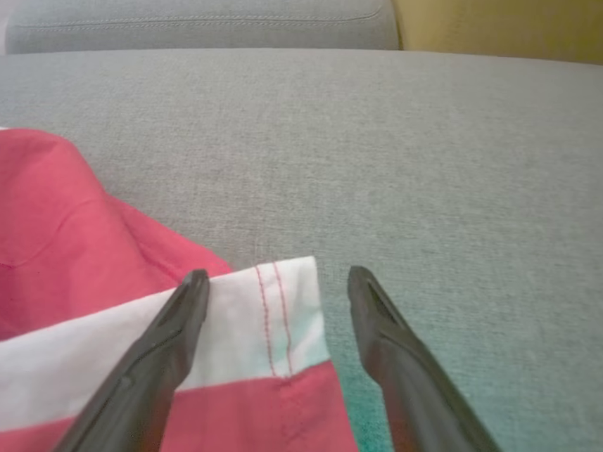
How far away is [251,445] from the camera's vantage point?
9.6 centimetres

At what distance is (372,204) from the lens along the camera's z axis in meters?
0.177

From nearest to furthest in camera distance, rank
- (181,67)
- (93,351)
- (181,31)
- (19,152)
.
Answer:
(93,351), (19,152), (181,67), (181,31)

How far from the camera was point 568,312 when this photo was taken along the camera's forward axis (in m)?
0.148

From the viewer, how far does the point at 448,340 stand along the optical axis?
137mm

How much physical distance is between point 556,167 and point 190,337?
8.60 inches

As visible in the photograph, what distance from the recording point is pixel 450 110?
23.9 cm

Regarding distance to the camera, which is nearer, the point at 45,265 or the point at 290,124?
the point at 45,265

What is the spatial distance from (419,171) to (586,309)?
9.7 cm

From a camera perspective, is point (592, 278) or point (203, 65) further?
point (203, 65)

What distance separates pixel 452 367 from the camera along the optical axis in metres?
0.130

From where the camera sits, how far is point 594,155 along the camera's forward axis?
0.217 metres

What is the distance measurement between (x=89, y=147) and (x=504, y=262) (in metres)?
0.228

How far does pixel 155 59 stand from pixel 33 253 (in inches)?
8.64

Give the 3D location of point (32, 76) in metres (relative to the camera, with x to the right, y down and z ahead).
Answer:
(-0.215, -0.121, 0.264)

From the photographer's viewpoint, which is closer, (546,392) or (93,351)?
(93,351)

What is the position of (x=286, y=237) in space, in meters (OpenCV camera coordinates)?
(-0.007, 0.005, 0.162)

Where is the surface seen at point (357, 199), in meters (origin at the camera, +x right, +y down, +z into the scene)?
(0.028, -0.013, 0.179)

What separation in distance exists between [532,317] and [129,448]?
15.3 centimetres

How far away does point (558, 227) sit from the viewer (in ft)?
0.579

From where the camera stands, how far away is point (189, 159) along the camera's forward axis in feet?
0.633

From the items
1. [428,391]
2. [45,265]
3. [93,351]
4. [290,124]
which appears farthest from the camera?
[290,124]

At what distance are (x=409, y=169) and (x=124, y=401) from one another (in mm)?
175
